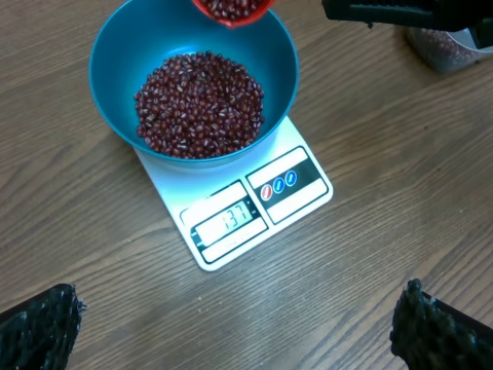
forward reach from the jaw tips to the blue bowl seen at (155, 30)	27.6 centimetres.
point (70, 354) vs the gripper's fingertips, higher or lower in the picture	Lower.
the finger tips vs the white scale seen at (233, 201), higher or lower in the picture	Lower.
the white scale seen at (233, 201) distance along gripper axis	21.1 centimetres.
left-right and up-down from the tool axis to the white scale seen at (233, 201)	0.8 centimetres to the left / 8.3 centimetres down.
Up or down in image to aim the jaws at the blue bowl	Up.
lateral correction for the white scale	0.8 centimetres to the left.
